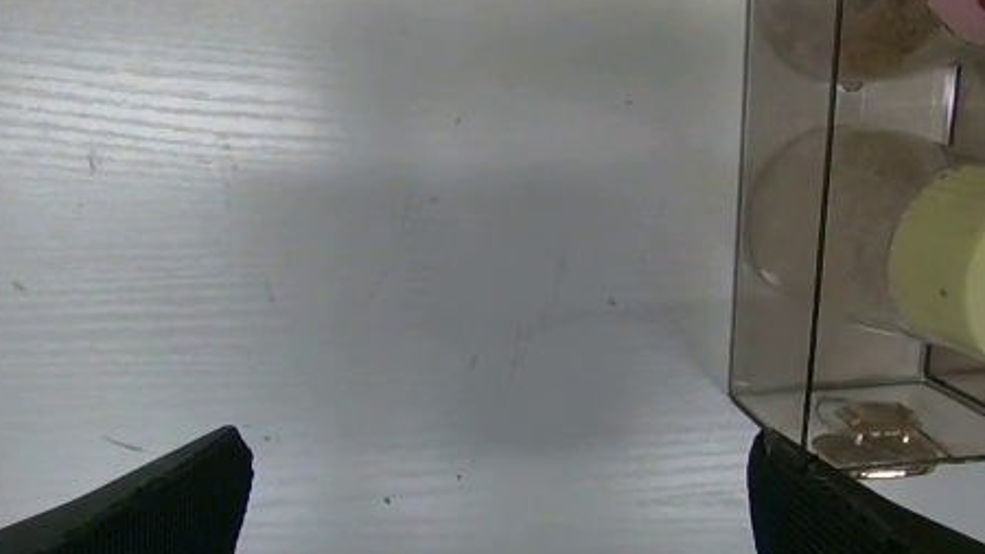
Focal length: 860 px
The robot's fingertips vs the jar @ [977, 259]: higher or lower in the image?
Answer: Lower
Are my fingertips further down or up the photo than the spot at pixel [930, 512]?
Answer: Up
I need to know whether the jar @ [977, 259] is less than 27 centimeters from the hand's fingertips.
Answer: Yep
